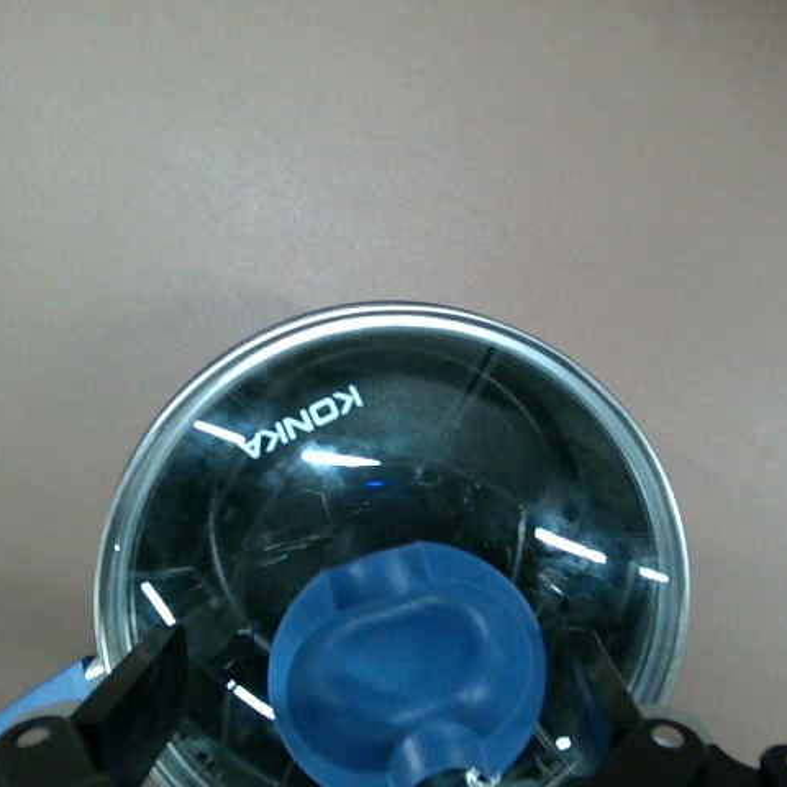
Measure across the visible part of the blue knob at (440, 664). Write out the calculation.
Real span ≈ 6.0 cm
Edge pixels: (269, 664), (546, 664)
Span in pixels = 546 - 269 = 277 px
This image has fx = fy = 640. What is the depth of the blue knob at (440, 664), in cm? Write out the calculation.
Depth = focal length * real span / span in pixels = 640 * 6.0 / 277 = 13.9 cm
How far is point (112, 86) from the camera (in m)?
0.256
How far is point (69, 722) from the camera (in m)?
0.108
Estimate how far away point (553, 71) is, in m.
0.267
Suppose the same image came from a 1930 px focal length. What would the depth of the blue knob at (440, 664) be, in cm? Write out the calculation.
Depth = focal length * real span / span in pixels = 1930 * 6.0 / 277 = 41.8 cm
